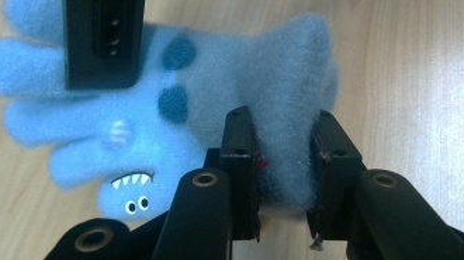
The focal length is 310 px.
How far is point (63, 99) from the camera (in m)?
0.120
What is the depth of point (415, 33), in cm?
17.8
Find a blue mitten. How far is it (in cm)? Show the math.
Pixel: (131, 137)
Opposite edges: (140, 216), (164, 25)
Apparent span = √((164 − 140)² + (216 − 25)²) = 193 px
Actual span ≈ 6.8 cm
Depth = focal length × actual span ÷ apparent span = 310 × 6.8 ÷ 193 = 10.9 cm
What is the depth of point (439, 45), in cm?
17.2
